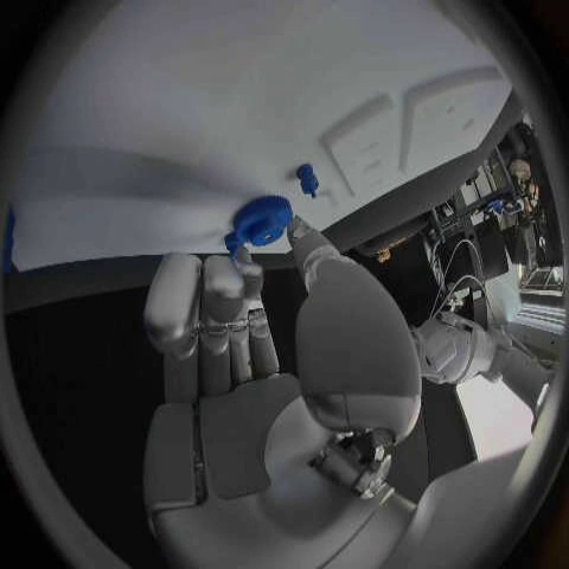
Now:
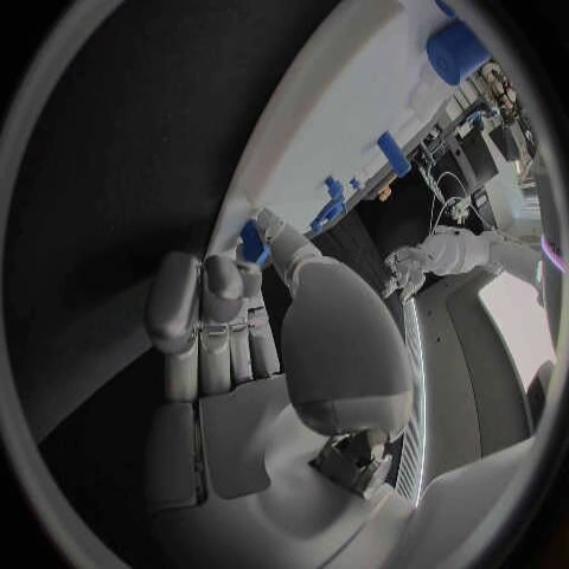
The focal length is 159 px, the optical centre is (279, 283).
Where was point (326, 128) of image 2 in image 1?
out of view
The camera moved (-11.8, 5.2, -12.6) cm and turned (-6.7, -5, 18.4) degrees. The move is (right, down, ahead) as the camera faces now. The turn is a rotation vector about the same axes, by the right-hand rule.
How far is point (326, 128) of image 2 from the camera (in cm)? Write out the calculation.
Same point in image 1: out of view, so can't triangulate
Depth by eye: about 6.2 cm
